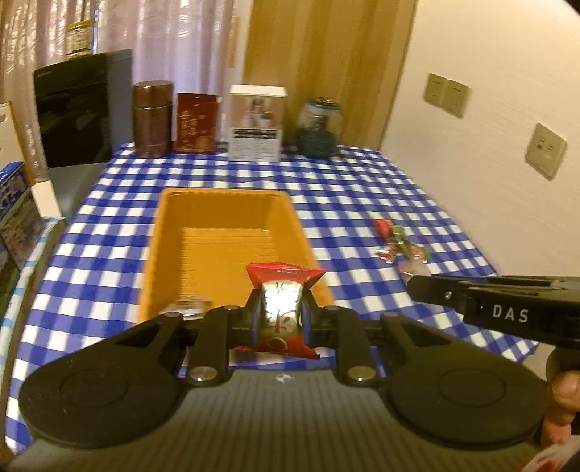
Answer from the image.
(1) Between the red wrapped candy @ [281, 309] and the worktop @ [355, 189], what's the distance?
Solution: 0.558 m
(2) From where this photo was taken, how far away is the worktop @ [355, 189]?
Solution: 0.642 m
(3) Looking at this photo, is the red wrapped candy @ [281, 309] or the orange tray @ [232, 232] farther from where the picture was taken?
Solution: the orange tray
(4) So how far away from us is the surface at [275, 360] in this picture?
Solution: 0.287 m
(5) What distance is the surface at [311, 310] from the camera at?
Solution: 0.112 m
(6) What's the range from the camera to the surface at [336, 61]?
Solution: 0.672 m
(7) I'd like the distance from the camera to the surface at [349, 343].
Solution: 0.076 m
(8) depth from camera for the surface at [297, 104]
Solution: 0.742 m
